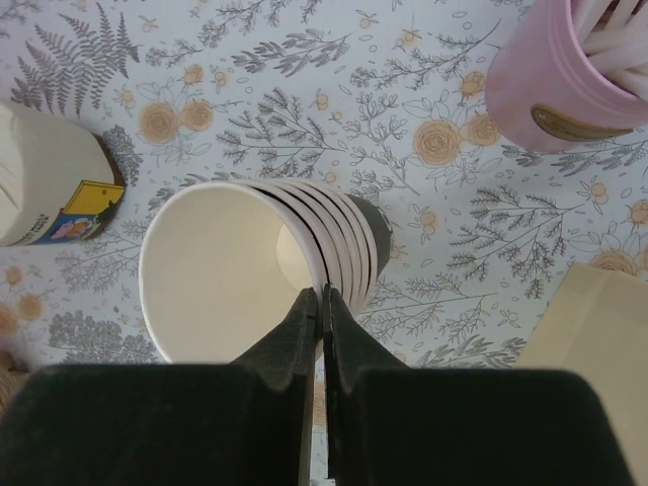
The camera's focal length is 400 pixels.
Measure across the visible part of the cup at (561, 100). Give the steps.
True span ≈ 8.5 cm
Edge pixels: (512, 35), (592, 141)
Apparent span = sqrt((592 - 512)^2 + (141 - 35)^2) = 133 px
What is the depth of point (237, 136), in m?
0.371
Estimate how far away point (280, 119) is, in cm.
36.3
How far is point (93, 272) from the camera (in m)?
0.411
